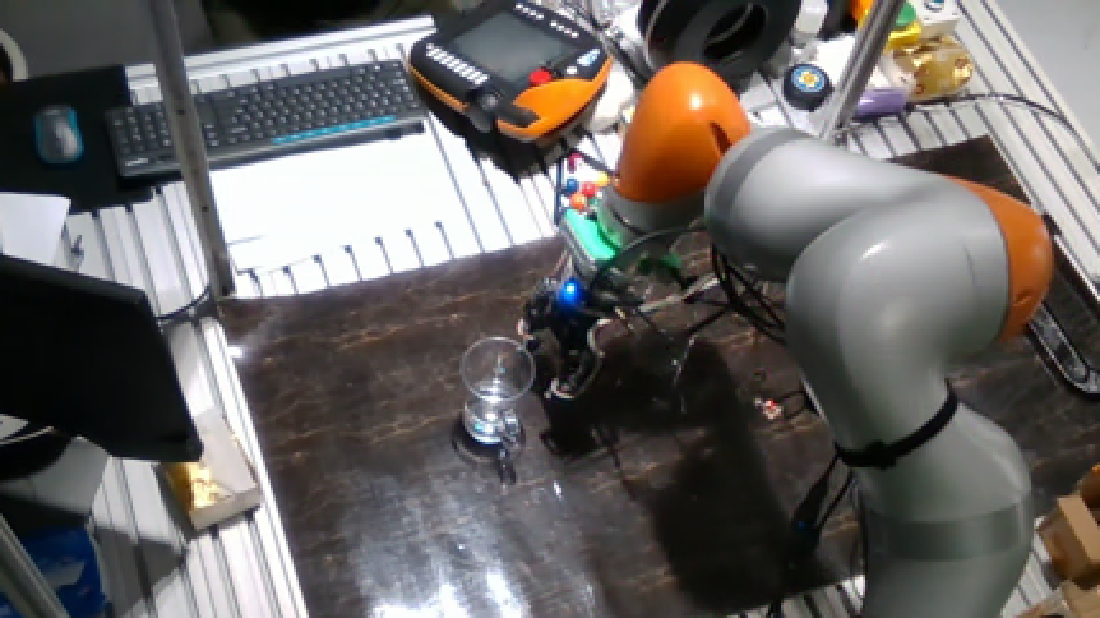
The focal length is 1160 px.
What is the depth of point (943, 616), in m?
0.932
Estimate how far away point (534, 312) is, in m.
1.455
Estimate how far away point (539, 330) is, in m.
1.462
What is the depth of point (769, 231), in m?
1.017
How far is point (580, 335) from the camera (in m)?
1.379
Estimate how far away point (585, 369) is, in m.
1.378
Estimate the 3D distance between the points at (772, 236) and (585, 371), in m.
0.405
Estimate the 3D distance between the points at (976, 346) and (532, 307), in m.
0.663
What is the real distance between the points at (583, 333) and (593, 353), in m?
0.031
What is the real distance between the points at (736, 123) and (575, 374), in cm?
35.4
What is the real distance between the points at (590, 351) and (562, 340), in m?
0.049
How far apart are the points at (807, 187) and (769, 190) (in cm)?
3.4
